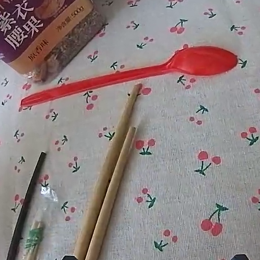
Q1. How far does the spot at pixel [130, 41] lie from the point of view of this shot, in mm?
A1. 227 millimetres

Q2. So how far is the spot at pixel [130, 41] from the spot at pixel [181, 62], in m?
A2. 0.056 metres

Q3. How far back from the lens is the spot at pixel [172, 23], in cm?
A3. 21.7 centimetres

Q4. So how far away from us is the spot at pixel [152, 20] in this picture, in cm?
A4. 22.8 centimetres

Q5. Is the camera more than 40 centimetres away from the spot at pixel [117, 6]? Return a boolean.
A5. false

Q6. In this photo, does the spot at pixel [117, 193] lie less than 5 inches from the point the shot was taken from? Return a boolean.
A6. false

